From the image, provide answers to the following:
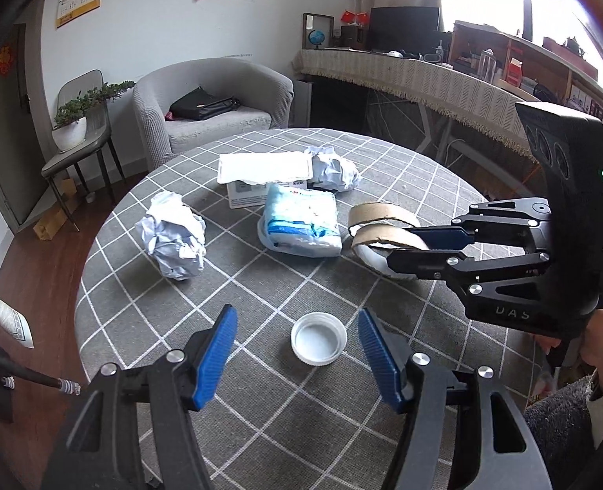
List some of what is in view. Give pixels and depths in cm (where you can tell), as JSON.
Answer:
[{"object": "cardboard ring", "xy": [381, 224]}, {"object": "torn white box", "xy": [259, 177], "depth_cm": 17.6}, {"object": "grey checked tablecloth", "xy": [259, 400], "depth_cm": 10.6}, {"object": "white bottle cap", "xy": [319, 338], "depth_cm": 13.2}, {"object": "blue tissue pack", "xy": [302, 224], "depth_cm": 16.7}, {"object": "grey armchair", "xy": [252, 83], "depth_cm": 100.4}]

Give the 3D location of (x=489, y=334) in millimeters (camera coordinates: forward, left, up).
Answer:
(133, -144, -67)

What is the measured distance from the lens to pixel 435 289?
0.163m

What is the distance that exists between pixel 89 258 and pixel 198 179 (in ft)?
0.501

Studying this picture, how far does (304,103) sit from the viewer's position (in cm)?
137.8

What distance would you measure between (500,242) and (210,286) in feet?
0.687

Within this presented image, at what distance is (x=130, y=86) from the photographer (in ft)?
2.728

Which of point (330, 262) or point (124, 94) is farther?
point (124, 94)

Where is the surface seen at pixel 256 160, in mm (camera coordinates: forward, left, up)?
(179, 35, 67)

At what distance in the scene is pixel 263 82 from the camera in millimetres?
963

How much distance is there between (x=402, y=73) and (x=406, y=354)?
1.064 metres

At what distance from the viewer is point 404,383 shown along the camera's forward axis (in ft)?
0.218

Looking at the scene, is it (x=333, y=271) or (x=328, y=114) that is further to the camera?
(x=328, y=114)

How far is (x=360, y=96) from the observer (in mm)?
1417

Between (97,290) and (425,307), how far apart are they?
253mm

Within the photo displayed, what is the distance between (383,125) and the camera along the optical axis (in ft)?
4.744

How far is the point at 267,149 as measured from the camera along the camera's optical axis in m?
0.318

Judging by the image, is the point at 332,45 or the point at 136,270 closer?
the point at 136,270
